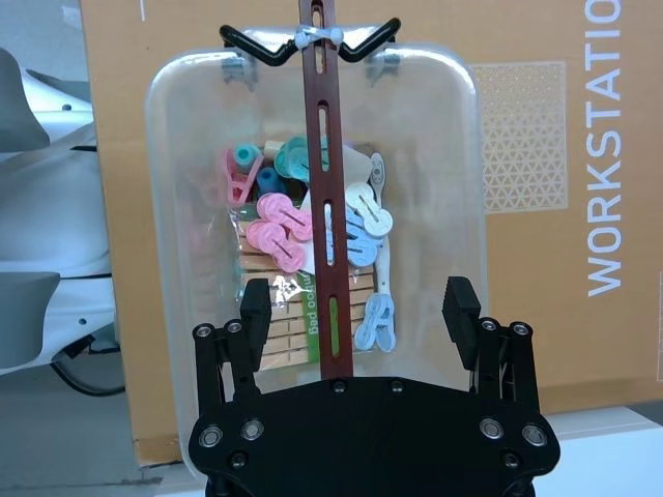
Query: How far is pixel x=397, y=455 away from pixel x=545, y=136 (inches)? Number only.
Result: 15.9
Query: distance from camera to pixel x=397, y=455 (inches)? Number only.
Result: 4.1
Query: In three-dimensional space, how far apart are pixel x=332, y=451 and pixel x=555, y=305 (inches)? Number only.
Result: 15.8
Query: Which is closest to the camera between pixel x=555, y=305 and pixel x=332, y=451?
Result: pixel x=332, y=451
Query: Quick one: pixel x=410, y=294 or pixel x=293, y=230, which is farther out from the camera?
Result: pixel x=410, y=294
Query: How far off is pixel x=571, y=244 from whoever took this picture (inches)? Number only.
Result: 16.6
Query: Could you estimate how far pixel x=545, y=136 is from the camera (inches)? Number only.
Result: 16.1
Query: So how far is pixel x=410, y=294 from pixel x=571, y=244 (inches)? Number only.
Result: 7.1
